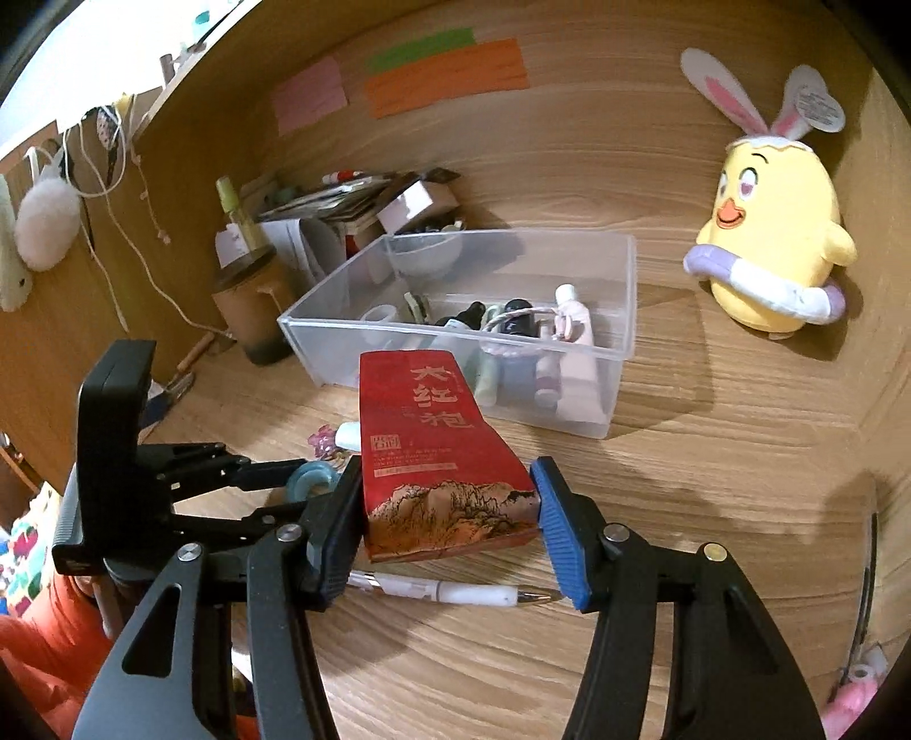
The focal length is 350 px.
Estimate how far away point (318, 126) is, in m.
0.389
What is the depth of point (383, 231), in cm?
40.8
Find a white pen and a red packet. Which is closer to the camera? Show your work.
White pen: pixel (444, 592), depth ≈ 14.7 cm
Red packet: pixel (444, 486), depth ≈ 10.1 cm
Depths: 10.1 < 14.7
Answer: red packet
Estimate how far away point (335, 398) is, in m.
0.295
